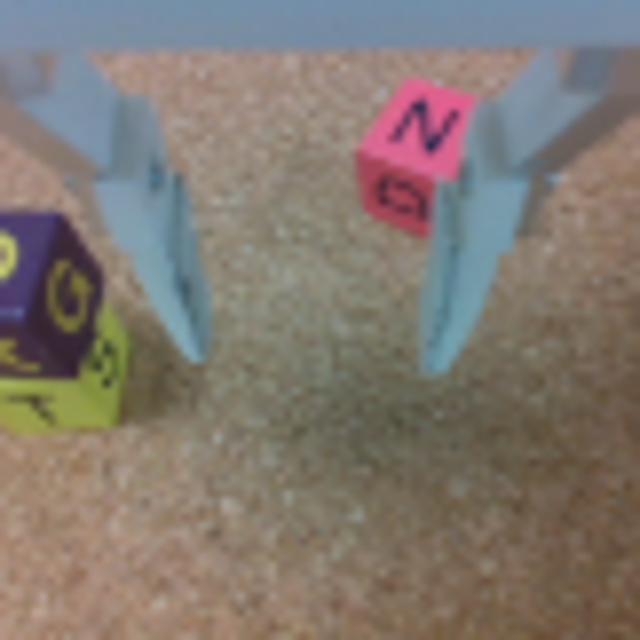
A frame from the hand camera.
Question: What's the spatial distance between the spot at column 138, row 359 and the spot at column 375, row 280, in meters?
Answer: roughly 0.084m

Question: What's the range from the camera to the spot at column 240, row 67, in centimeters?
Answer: It's about 34.3cm away.

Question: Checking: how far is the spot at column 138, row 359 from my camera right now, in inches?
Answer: Close to 11.0in.

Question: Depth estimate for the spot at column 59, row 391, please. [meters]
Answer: Approximately 0.244m.

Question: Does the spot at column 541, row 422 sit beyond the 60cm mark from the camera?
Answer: no

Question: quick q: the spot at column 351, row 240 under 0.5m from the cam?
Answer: yes

